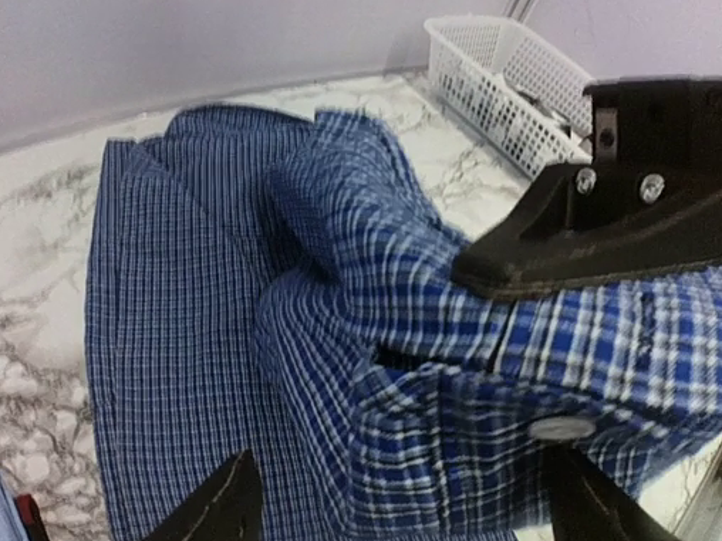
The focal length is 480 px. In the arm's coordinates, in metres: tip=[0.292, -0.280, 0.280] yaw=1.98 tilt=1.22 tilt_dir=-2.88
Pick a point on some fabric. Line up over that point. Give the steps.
Fabric: at (606, 350)
Going straight down, the gripper lands at: (390, 489)
Offset right in the picture ≈ 0.026 m
Offset up in the picture ≈ 0.015 m
Picture right, in the arm's axes = (cos(yaw), sin(yaw)) = (cos(1.98), sin(1.98)) = (-0.398, 0.917)
Picture up, in the arm's axes = (-sin(yaw), cos(yaw)) = (-0.917, -0.398)
Move = offset right × picture right + offset up × picture up = 0.026 × (-0.398, 0.917) + 0.015 × (-0.917, -0.398) = (-0.024, 0.018) m
Goal = tip + move = (0.292, -0.280) + (-0.024, 0.018) = (0.268, -0.262) m
Length of the move = √((-0.024)² + 0.018²) = 0.030 m
Lined up to begin with (within 0.02 m)? 0.030 ≥ 0.02, so no
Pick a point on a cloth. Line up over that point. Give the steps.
Cloth: at (191, 236)
Going straight down, the gripper lands at: (390, 489)
Offset right in the picture ≈ -0.110 m
Offset up in the picture ≈ 0.245 m
Picture right, in the arm's axes = (cos(yaw), sin(yaw)) = (cos(1.98), sin(1.98)) = (-0.398, 0.917)
Picture up, in the arm's axes = (-sin(yaw), cos(yaw)) = (-0.917, -0.398)
Move = offset right × picture right + offset up × picture up = -0.110 × (-0.398, 0.917) + 0.245 × (-0.917, -0.398) = (-0.181, -0.198) m
Goal = tip + move = (0.292, -0.280) + (-0.181, -0.198) = (0.111, -0.478) m
Length of the move = √((-0.181)² + (-0.198)²) = 0.268 m
Lined up to begin with (within 0.02 m)? 0.268 ≥ 0.02, so no
